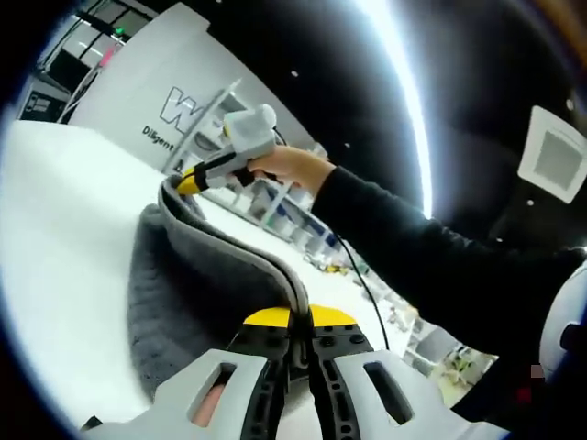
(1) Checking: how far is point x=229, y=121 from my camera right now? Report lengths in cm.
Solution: approximately 24.3 cm
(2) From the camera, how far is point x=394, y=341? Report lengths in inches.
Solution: approximately 17.3 in
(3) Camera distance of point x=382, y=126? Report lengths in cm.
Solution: approximately 238.6 cm
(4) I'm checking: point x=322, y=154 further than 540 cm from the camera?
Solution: no
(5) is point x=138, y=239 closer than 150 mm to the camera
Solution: no
